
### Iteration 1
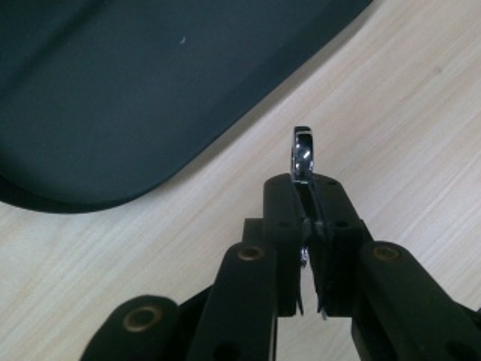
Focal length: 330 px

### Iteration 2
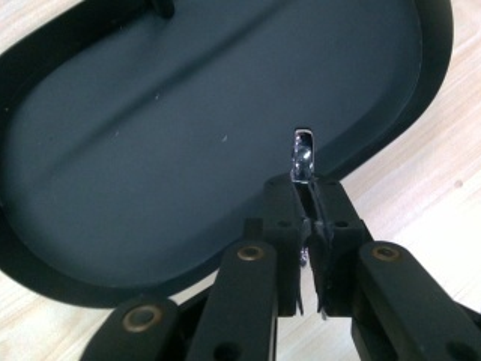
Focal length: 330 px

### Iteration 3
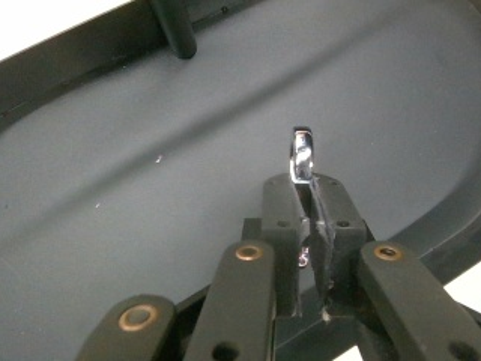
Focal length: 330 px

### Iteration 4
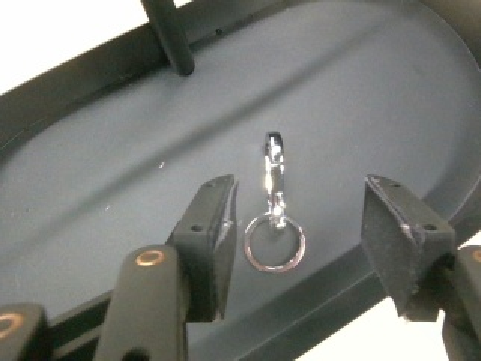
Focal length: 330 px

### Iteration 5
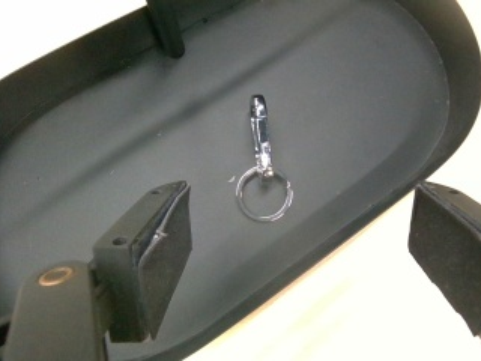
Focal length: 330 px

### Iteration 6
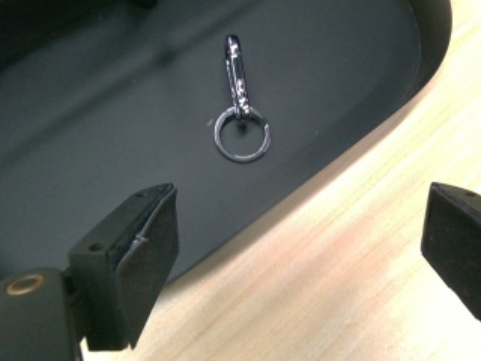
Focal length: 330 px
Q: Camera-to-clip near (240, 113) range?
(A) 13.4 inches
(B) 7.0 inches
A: (B) 7.0 inches
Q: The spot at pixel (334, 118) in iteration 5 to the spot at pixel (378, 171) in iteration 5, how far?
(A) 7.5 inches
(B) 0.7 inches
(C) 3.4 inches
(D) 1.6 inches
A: (D) 1.6 inches
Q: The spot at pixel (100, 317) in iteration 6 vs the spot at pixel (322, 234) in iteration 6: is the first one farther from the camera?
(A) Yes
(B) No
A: (B) No
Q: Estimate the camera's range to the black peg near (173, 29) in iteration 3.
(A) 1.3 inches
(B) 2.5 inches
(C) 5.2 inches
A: (C) 5.2 inches
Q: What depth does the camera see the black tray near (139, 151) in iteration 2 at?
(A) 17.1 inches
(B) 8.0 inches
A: (B) 8.0 inches
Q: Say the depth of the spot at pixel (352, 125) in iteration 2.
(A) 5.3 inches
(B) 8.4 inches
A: (B) 8.4 inches
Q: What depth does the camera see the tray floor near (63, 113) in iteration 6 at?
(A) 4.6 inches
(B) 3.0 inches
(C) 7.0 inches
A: (C) 7.0 inches
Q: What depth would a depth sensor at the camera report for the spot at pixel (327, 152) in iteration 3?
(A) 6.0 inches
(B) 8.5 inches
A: (A) 6.0 inches
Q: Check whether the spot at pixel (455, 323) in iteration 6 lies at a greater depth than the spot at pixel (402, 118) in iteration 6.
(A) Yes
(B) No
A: (B) No
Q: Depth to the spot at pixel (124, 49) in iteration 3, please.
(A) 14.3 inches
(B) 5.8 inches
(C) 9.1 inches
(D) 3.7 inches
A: (B) 5.8 inches
